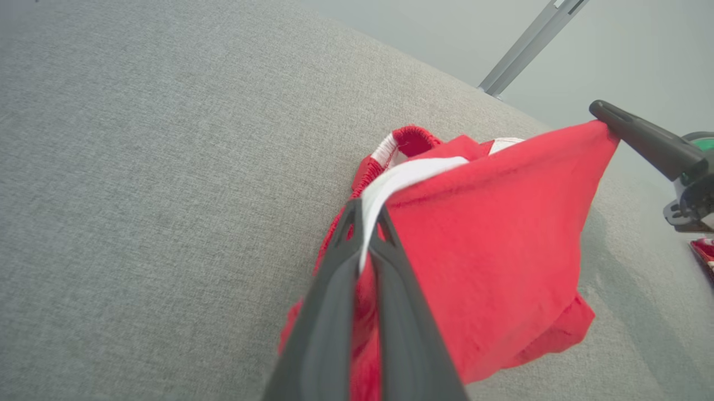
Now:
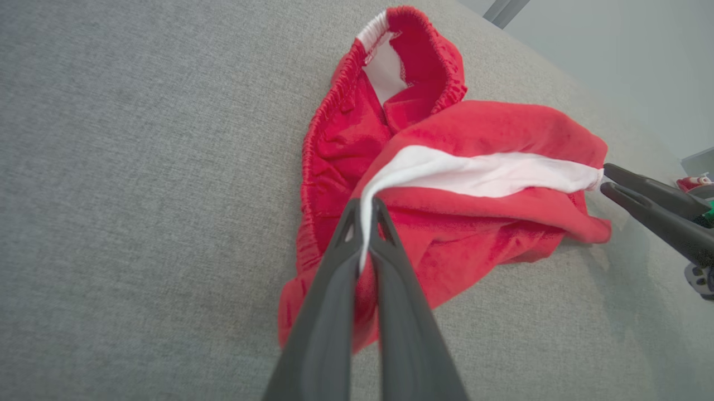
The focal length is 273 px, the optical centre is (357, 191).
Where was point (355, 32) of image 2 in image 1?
[370, 133]
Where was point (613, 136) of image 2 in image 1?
[621, 204]
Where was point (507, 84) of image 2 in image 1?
hidden
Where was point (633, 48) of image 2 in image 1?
[631, 103]
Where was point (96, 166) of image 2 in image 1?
[136, 294]
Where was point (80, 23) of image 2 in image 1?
[124, 147]
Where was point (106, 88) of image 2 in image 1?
[147, 213]
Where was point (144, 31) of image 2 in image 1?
[182, 152]
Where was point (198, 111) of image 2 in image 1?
[229, 229]
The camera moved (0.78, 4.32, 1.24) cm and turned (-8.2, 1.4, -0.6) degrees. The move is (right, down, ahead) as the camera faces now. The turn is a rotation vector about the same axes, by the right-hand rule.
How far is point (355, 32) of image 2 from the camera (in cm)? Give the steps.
In image 1: (370, 133)
Lens distortion: small
Without the rotation = (370, 133) rotated by (8.2, -1.4, 0.6) degrees = (365, 91)
Disparity in y = 91 − 32 = 59 px
Pixels from centre = 91 − 191 = -100 px
Depth = (focal length × move down − pixels from centre × move ahead) ÷ disparity = (273 × 4.32 − (-100) × 1.24) ÷ 59 = (1179.36 − (-124)) ÷ 59 = 1303.36 ÷ 59 = 22.1 cm
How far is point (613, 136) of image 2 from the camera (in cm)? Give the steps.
In image 1: (621, 204)
Lens distortion: too large to triangulate
Estimated depth ≈ 34.8 cm
